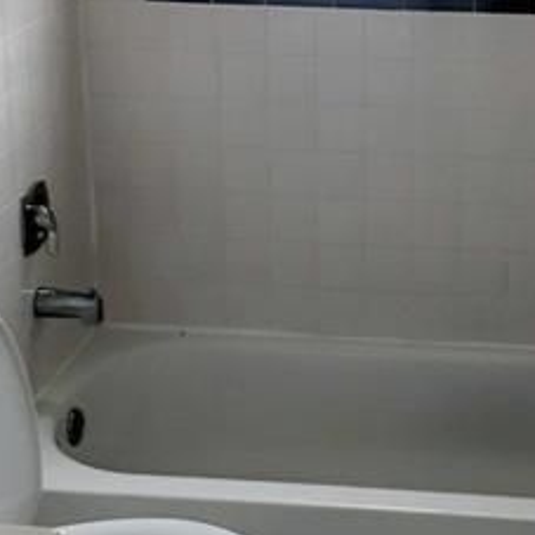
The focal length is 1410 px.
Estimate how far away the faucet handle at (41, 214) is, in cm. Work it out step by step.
Opposite edges: (37, 180), (40, 254)
Physical size ≈ 15.3 cm
Size in the image = √((40 - 37)² + (254 - 180)²) = 74 px
Depth = focal length · physical size / size in the image = 1410 · 15.3 / 74 = 291.5 cm
